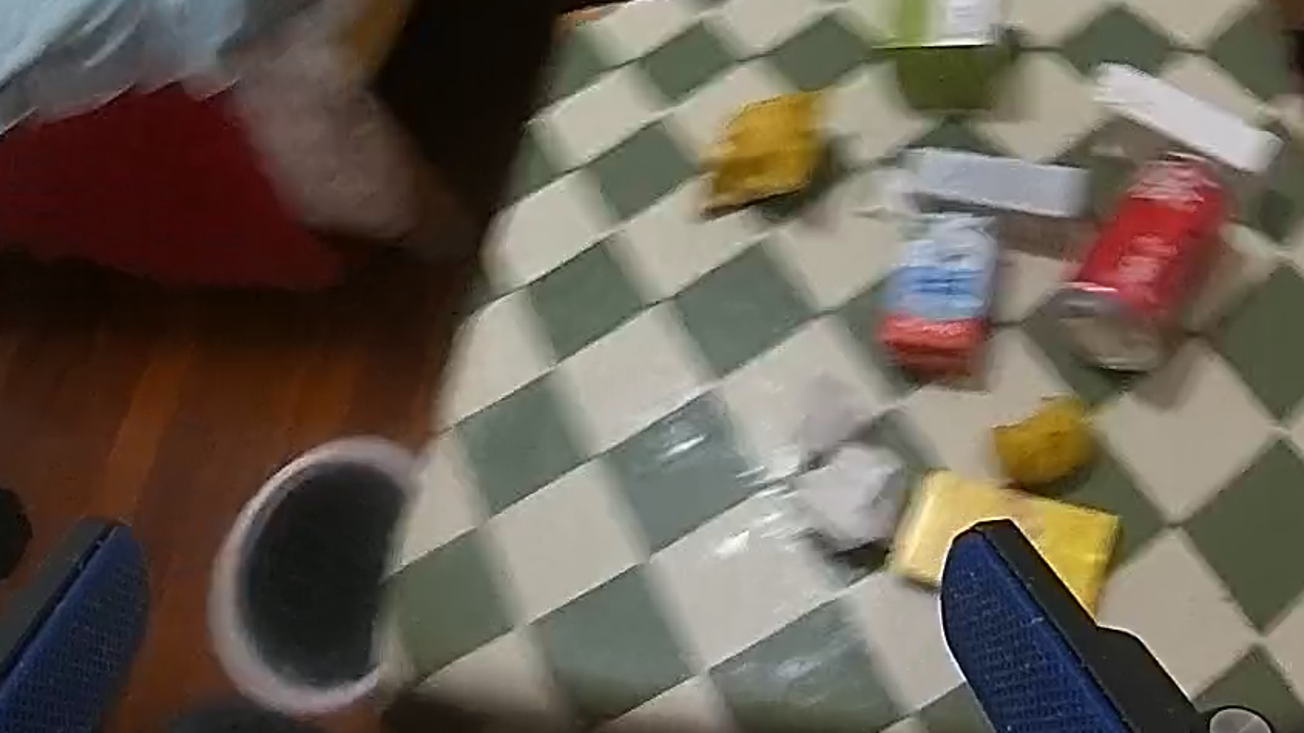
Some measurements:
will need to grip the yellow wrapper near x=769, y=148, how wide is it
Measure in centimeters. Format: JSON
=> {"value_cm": 7.5}
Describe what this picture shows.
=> A blurry view past two blue gripper fingers shows a green-and-cream checkered surface scattered with a drink can, small packages, crumpled yellow and white pieces and white bars, beside a wooden floor with a round bin.
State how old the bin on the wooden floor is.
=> Can't tell from a photo.
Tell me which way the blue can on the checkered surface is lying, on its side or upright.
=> The can is red, not blue, and it is lying on its side.
